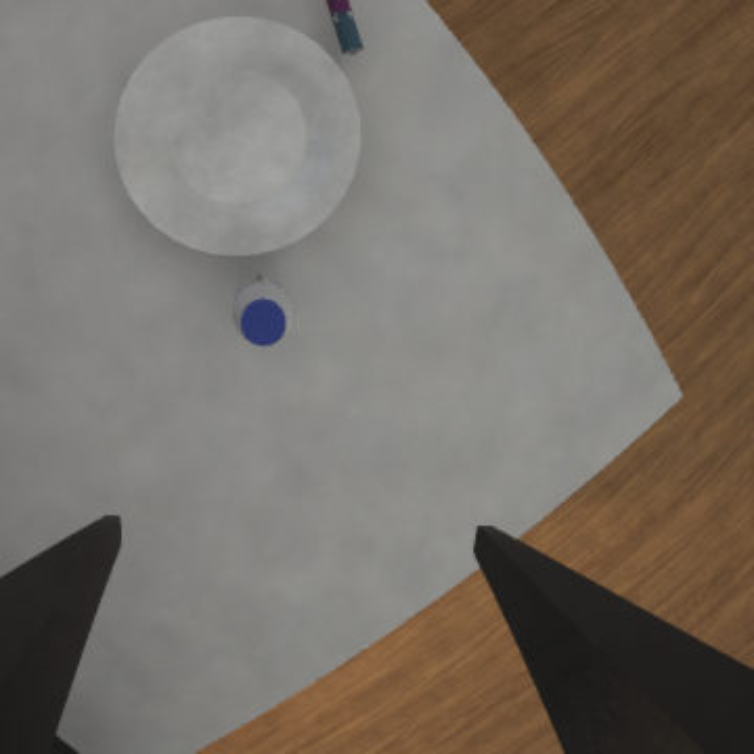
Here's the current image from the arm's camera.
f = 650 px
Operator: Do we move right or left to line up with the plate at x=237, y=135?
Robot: left
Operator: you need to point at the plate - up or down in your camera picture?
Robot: up
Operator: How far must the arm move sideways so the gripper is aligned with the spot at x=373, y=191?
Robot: right: 8.2 cm
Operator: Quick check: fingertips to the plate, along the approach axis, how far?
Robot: 41.4 cm
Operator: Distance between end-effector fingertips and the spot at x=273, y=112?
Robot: 45.0 cm
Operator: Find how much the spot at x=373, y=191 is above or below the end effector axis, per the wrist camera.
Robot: up: 10.9 cm
